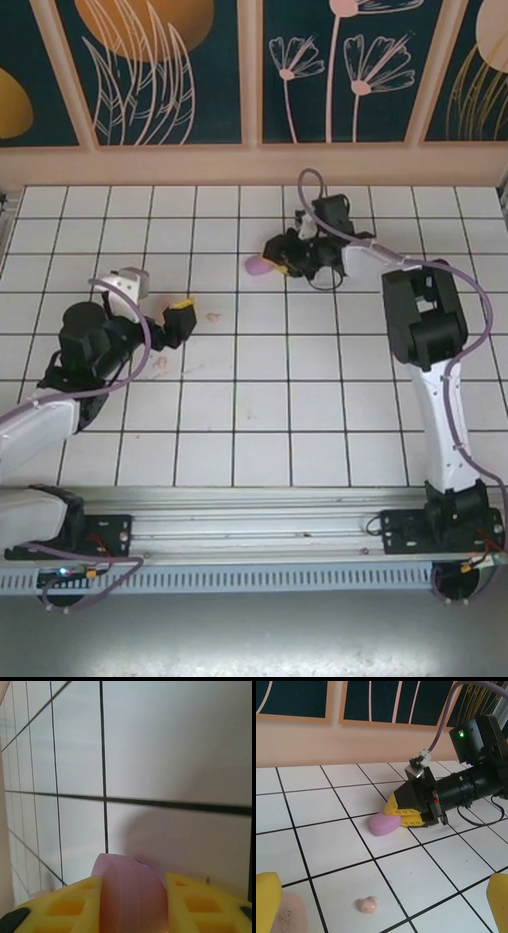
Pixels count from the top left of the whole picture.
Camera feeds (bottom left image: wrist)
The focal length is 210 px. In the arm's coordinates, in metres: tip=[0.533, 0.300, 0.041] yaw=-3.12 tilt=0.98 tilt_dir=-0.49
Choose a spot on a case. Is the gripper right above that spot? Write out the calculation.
Case: pixel (128, 883)
Going straight down, the gripper lands at: (133, 885)
Error right in the picture ≈ 0.005 m, ignoring height (the point only appears left of the landing spot because of the viewpoint)
Error up in the picture ≈ 0.004 m
Picture right, in the arm's axes = (cos(yaw), sin(yaw)) = (cos(-3.12), sin(-3.12)) = (-1.000, -0.022)
Picture up, in the arm's axes = (-sin(yaw), cos(yaw)) = (0.022, -1.000)
Move = error right × picture right + error up × picture up = 0.005 × (-1.000, -0.022) + 0.004 × (0.022, -1.000) = (-0.005, -0.004) m
Target = tip + move = (0.533, 0.300) + (-0.005, -0.004) = (0.528, 0.296) m
Distance to move = √((-0.005)² + (-0.004)²) = 0.006 m
Lined up (within 0.02 m)? 0.006 < 0.02, so yes
